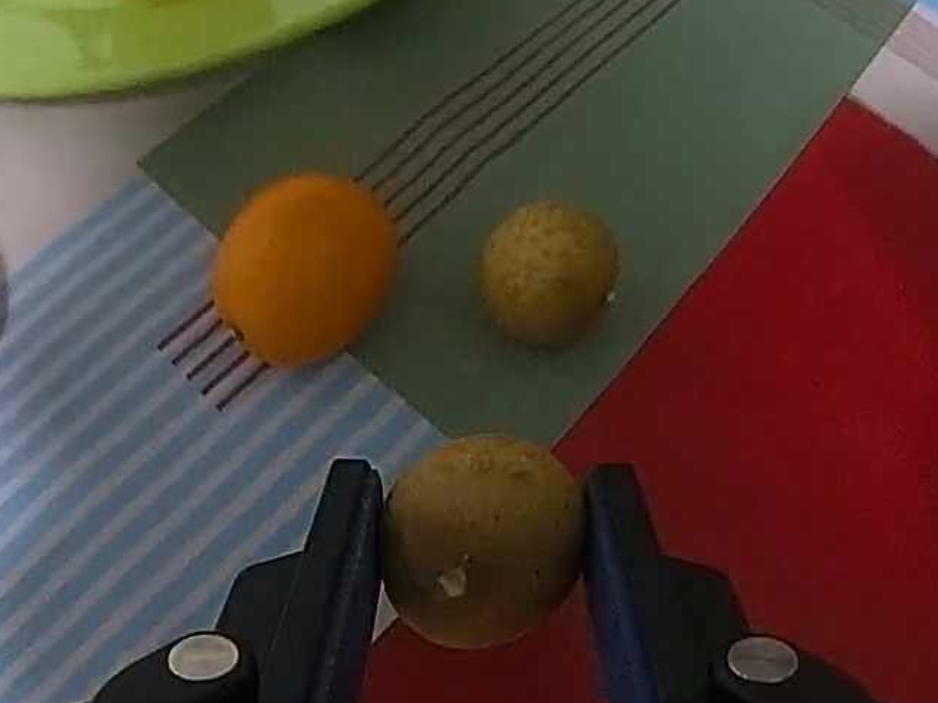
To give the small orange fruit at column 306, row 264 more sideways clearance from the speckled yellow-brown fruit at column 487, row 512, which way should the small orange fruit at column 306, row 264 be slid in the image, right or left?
left

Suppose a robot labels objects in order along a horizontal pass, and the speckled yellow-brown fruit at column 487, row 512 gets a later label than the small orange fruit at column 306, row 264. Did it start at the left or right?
left

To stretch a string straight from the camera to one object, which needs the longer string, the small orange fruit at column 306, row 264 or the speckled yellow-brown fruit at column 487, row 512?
the small orange fruit

